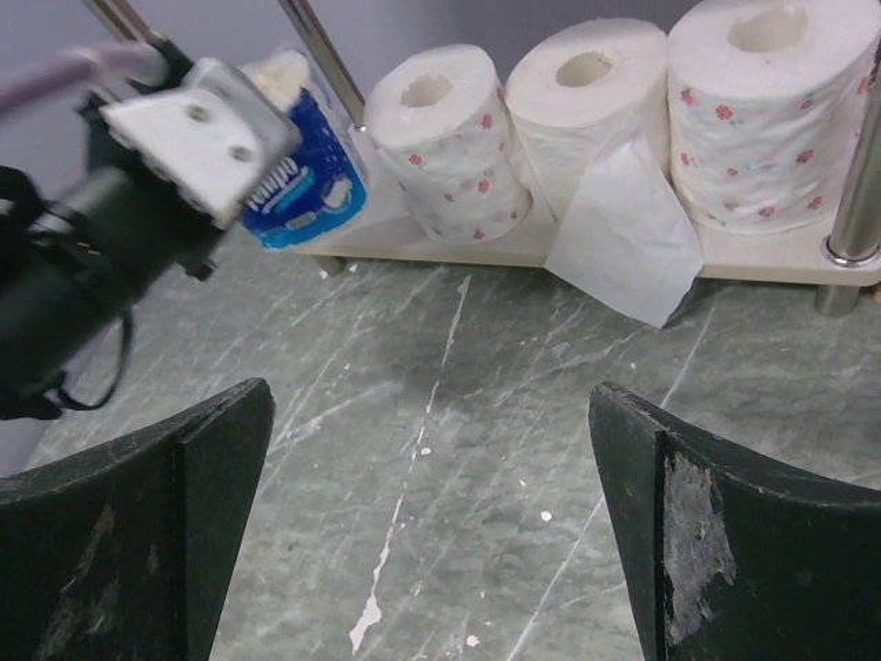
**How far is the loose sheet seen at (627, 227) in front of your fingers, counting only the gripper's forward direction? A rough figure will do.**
8 inches.

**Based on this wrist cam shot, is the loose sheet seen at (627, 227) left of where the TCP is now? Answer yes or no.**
No.

